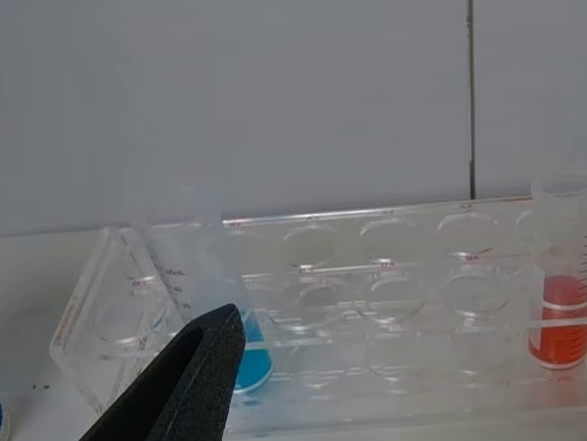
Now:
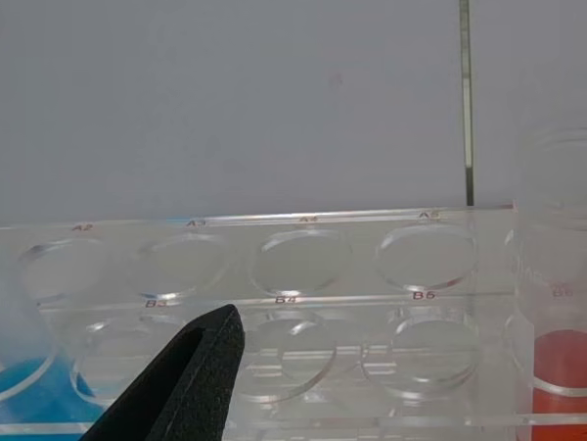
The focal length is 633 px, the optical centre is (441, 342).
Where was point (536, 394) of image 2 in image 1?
[544, 310]
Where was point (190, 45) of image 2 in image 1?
[274, 81]
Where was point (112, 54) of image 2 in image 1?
[216, 88]
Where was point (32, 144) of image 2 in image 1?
[147, 154]
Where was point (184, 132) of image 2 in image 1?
[264, 142]
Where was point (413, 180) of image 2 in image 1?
[433, 170]
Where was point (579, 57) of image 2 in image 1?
[553, 80]
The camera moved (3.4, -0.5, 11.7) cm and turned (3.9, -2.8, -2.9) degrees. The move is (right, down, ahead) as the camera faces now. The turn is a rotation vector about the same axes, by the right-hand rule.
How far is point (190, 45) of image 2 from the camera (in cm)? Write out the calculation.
In image 1: (274, 81)
Lens distortion: small
Without the rotation = (274, 81) rotated by (-3.9, 2.8, 2.9) degrees = (322, 126)
Disparity in x = 322 - 190 = 132 px
Pixels from centre = 322 - 441 = -119 px
Depth = (focal length * move right - pixels from centre * move ahead) / disparity = (633 * 3.4 - (-119) * 11.7) / 132 = (2152.2 - (-1392.3)) / 132 = 3544.5 / 132 = 26.9 cm
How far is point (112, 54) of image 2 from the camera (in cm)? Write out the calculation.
In image 1: (216, 88)
Lens distortion: small
Without the rotation = (216, 88) rotated by (-3.9, 2.8, 2.9) degrees = (267, 130)
Disparity in x = 267 - 112 = 155 px
Pixels from centre = 267 - 441 = -174 px
Depth = (focal length * move right - pixels from centre * move ahead) / disparity = (633 * 3.4 - (-174) * 11.7) / 155 = (2152.2 - (-2035.8)) / 155 = 4188 / 155 = 27.0 cm
